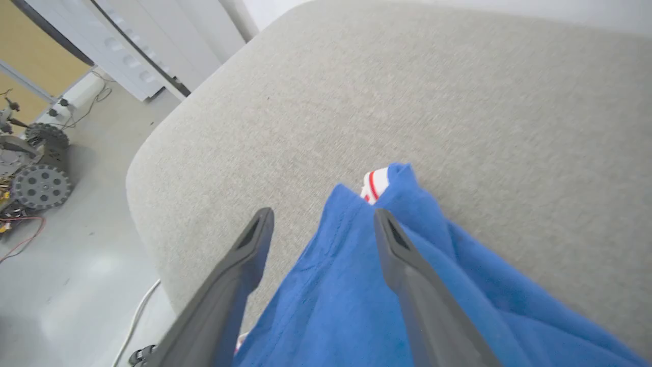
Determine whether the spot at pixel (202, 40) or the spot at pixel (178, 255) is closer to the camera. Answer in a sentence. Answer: The spot at pixel (178, 255) is closer.
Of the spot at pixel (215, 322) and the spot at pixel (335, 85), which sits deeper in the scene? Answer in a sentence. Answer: The farther one is the spot at pixel (335, 85).
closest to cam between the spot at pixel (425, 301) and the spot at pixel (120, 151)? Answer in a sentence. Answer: It's the spot at pixel (425, 301).
